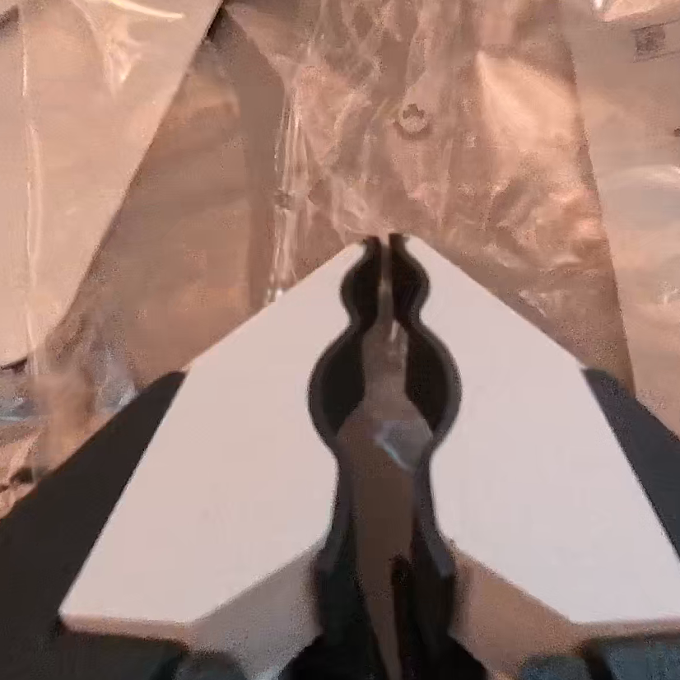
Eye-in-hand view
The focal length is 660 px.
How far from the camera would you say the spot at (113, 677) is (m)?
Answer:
About 0.062 m.
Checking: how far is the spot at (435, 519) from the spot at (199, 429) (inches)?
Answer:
About 1.3 in.
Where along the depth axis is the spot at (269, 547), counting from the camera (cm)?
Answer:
About 7.2 cm.
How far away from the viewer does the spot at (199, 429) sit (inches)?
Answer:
About 3.4 in.
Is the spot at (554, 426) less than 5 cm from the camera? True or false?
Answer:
False.
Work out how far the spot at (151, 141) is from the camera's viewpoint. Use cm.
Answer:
About 16.8 cm.
